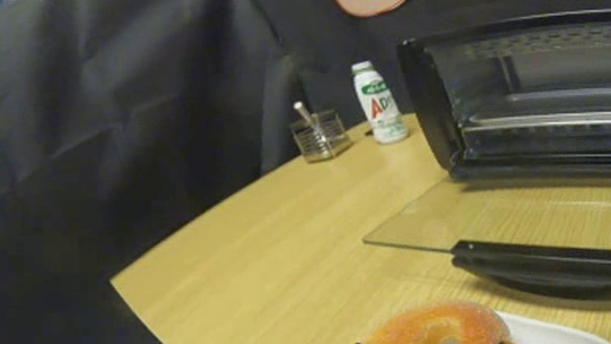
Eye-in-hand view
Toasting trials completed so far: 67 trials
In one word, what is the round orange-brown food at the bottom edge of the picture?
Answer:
Donut
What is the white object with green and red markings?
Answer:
It is a small bottle.
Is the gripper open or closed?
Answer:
The gripper's fingers can't be made out clearly, so it isn't possible to tell whether it is open or closed.
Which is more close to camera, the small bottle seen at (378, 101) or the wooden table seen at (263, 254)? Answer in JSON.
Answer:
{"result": "wooden table"}
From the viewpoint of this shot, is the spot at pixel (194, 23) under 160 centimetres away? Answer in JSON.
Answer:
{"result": true}
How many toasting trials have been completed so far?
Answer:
67 trials
